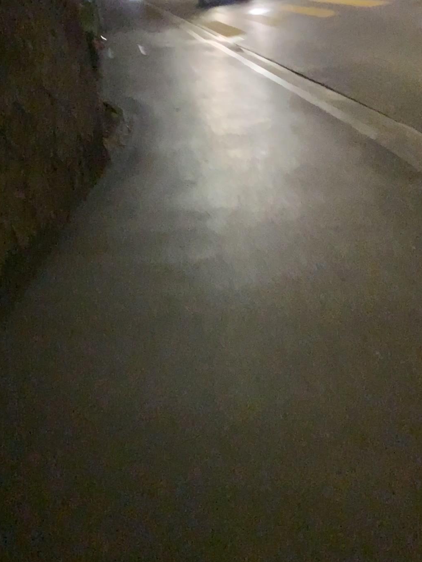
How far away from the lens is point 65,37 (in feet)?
14.5

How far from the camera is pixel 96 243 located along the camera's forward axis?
3698 mm

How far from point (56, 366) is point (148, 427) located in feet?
1.90

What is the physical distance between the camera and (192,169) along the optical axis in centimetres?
476

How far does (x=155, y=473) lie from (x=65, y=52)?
3359 mm

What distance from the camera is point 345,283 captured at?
2.99m

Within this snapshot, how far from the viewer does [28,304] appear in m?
3.09

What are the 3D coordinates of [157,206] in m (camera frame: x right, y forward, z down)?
(-0.34, 4.15, -0.48)

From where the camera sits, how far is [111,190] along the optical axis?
4.53 meters

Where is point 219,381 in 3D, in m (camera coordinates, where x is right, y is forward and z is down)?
(0.03, 2.40, 0.36)

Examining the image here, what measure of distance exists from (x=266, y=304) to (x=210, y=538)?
1.26 meters

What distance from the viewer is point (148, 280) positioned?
3196 mm

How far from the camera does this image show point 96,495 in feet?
6.40

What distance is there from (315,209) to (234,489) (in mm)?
2222

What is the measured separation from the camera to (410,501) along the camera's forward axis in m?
1.84

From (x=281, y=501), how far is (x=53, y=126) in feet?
10.2

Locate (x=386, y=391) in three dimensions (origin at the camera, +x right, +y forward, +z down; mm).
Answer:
(591, 2274, 370)

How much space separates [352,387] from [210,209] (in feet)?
6.34
